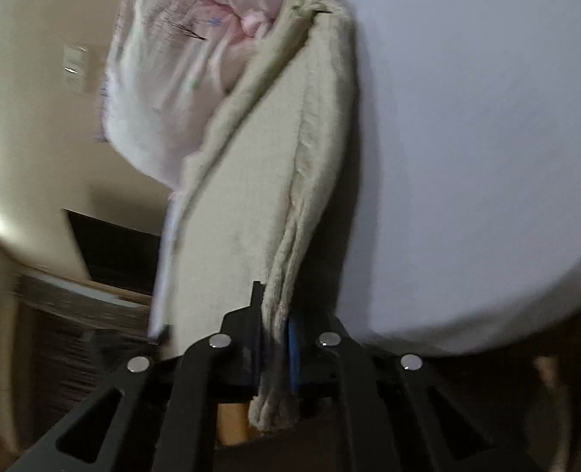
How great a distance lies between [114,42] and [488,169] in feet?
2.148

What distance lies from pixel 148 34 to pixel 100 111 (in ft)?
1.316

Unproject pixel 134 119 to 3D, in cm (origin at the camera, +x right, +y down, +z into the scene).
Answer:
(-36.4, -27.4, 50.2)

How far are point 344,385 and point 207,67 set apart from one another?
1.707 feet

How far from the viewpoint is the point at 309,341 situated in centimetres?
8.5

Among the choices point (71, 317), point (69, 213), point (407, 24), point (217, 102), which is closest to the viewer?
point (407, 24)

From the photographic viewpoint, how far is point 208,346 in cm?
7.6

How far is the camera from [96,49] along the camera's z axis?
0.438 m

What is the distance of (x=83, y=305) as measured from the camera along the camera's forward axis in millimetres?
2670

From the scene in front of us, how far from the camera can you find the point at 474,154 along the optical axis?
7.7 centimetres

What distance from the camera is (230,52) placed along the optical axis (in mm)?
380

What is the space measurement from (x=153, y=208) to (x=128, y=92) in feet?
2.517

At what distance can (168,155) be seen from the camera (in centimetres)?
58.4

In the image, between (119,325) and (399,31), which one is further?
(119,325)

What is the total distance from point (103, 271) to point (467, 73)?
1562mm

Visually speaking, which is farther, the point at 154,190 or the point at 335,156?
the point at 154,190

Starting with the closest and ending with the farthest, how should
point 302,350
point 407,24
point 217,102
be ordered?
1. point 302,350
2. point 407,24
3. point 217,102

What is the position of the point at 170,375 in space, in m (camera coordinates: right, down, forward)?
(-0.036, 0.044, 0.068)

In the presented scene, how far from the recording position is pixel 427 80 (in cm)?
9.8

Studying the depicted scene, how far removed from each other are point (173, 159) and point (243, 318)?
612 mm

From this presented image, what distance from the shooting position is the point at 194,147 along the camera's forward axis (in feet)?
1.868

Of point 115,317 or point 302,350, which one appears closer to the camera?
point 302,350

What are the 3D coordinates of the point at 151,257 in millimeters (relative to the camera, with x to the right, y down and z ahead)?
(-648, 104, 1118)
